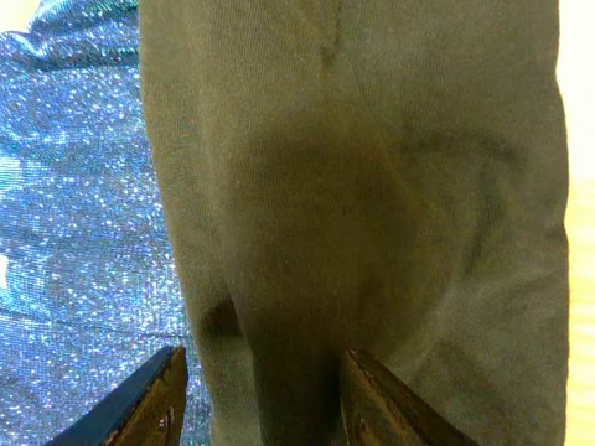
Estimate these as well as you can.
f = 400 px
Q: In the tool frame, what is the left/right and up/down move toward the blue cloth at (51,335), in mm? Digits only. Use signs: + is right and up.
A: (-74, -24)
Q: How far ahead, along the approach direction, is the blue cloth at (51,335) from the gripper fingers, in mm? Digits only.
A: 39
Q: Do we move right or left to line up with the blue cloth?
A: left
